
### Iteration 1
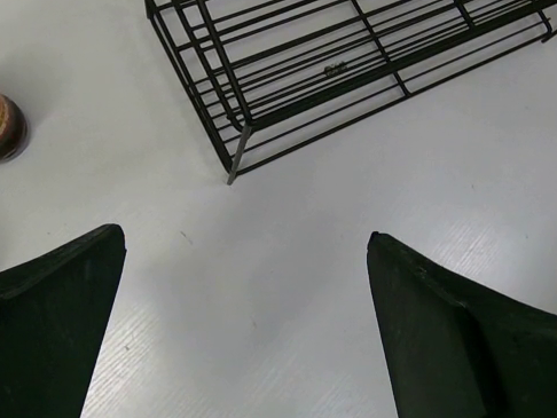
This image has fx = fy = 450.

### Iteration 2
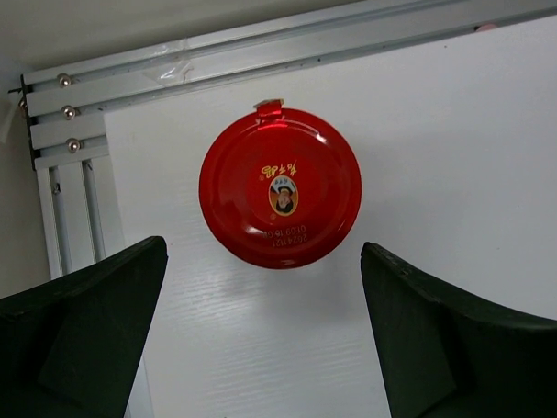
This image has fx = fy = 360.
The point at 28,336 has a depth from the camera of 6.9 centimetres.
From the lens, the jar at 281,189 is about 14.3 centimetres away.
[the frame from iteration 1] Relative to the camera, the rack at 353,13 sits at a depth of 50.0 centimetres.
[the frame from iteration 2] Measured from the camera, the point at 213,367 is 27.1 centimetres away.
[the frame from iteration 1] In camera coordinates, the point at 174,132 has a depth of 44.0 centimetres.
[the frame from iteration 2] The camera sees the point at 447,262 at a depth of 27.2 centimetres.
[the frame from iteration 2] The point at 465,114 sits 28.1 centimetres from the camera.
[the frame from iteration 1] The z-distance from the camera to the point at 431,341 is 9.6 centimetres.
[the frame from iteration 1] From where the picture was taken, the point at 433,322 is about 9.5 centimetres away.
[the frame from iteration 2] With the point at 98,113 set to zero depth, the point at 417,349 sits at -21.7 centimetres.
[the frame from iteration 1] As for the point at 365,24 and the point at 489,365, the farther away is the point at 365,24.
